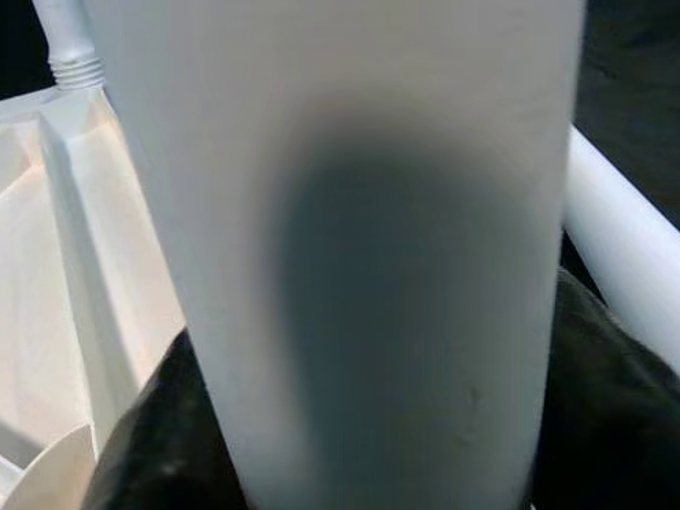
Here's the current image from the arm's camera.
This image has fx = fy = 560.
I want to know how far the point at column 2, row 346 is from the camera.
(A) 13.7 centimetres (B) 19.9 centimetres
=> B
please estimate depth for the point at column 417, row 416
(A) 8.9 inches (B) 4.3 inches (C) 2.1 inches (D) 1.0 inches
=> C
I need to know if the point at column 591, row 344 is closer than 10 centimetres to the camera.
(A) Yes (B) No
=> A
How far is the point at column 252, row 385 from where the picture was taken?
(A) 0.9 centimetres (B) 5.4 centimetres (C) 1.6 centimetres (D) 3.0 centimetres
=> B
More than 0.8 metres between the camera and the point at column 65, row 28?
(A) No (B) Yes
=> A
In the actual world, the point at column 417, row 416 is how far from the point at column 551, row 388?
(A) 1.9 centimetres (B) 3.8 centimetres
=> A
